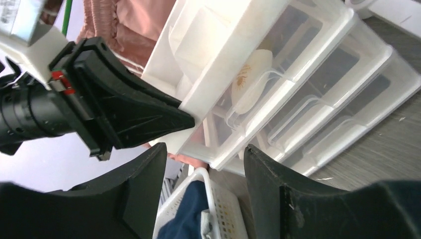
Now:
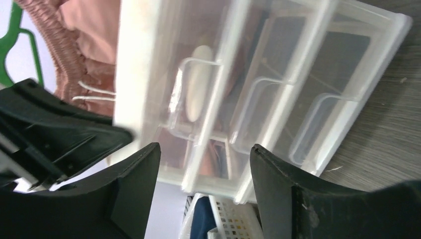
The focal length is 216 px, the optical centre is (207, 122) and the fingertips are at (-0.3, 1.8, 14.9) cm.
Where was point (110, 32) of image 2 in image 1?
[154, 5]
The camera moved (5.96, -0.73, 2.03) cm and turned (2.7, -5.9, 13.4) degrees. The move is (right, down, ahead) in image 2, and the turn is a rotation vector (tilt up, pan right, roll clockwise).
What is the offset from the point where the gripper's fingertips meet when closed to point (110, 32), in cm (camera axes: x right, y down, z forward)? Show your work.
Match in image 1: (154, 5)
Lens distortion: small
Corrected for the turn = (154, 5) rotated by (-2.7, 5.9, -13.4) degrees = (155, 33)
Disparity in x = 155 - 110 = 45 px
Pixels from centre = 155 - 207 = -52 px
Depth = (focal length * move right - pixels from centre * move ahead) / disparity = (216 * 5.96 - (-52) * 2.03) / 45 = (1287.36 - (-105.56)) / 45 = 1392.92 / 45 = 31.0 cm
Right of the camera: about -14.2 cm
Down from the camera: about -13.1 cm
Offset = (right, down, depth) - fingertips = (-14.2, -13.1, 31.0) - (-0.3, 1.8, 14.9) = (-13.9, -14.9, 16.1) cm
If I closed now, would that point be between the fingertips? no
